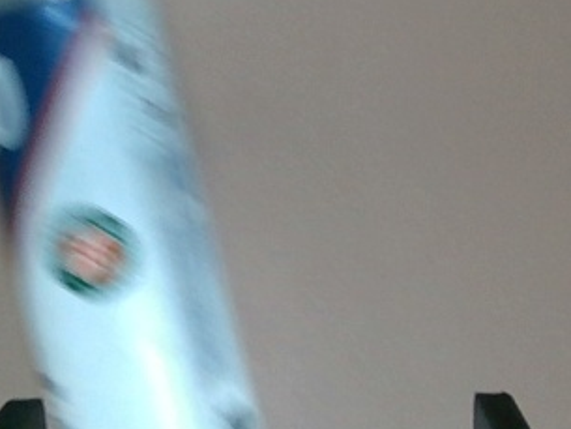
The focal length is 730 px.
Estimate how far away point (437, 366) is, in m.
0.36
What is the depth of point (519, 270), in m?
0.38
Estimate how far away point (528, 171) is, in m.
0.38
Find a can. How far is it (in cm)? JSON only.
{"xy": [62, 60], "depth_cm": 25.8}
